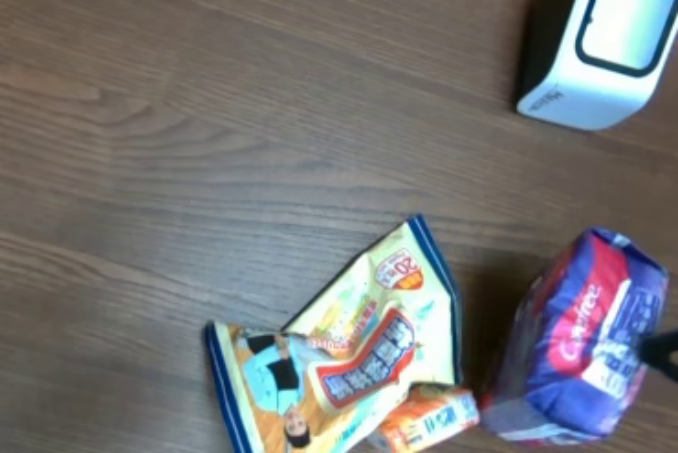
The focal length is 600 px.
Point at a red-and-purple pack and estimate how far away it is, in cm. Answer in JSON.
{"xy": [565, 386], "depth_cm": 36.3}
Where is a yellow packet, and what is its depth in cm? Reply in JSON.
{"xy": [312, 378], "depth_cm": 42.0}
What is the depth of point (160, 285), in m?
0.45
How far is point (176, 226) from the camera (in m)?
0.45
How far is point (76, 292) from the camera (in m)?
0.44
